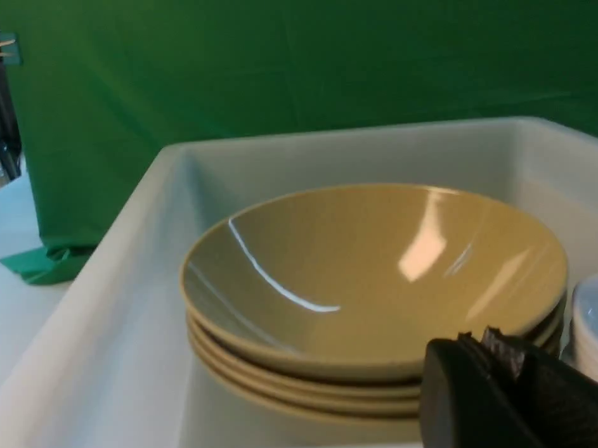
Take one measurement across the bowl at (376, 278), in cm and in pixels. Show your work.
Actual span ≈ 20.5 cm
Edge pixels: (181, 284), (565, 284)
Apparent span = 565 − 181 = 384 px
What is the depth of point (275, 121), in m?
0.67
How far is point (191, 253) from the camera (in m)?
0.36
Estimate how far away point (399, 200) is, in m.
0.44
